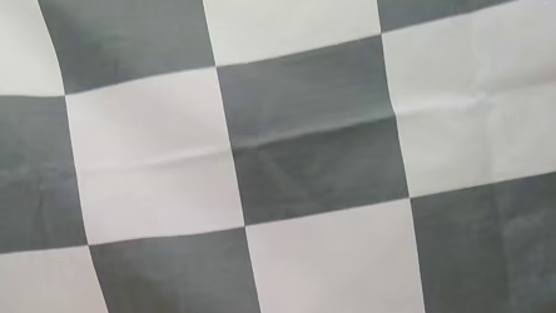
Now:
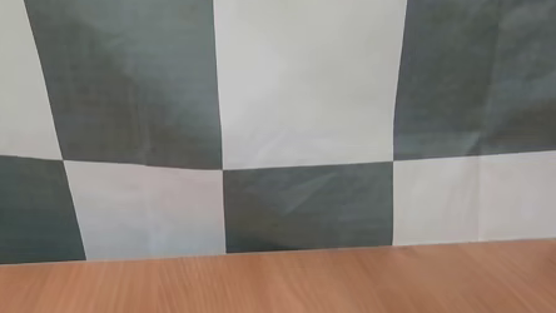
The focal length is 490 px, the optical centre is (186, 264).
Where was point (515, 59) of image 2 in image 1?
[525, 260]
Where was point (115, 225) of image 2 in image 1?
out of view
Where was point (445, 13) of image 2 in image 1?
[450, 231]
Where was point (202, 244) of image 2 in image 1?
out of view
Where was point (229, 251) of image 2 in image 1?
out of view
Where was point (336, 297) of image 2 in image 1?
out of view
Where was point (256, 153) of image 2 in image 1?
out of view
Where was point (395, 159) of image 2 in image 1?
out of view
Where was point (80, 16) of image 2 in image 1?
[139, 270]
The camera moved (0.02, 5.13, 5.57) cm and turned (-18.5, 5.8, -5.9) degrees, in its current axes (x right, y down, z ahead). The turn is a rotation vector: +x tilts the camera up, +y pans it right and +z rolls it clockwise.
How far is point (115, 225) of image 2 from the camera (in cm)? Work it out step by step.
Same point in image 1: out of view, so can't triangulate
Depth by eye ≈ 50.5 cm
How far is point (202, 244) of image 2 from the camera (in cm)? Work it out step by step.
Same point in image 1: out of view, so can't triangulate
Depth by eye ≈ 48.8 cm
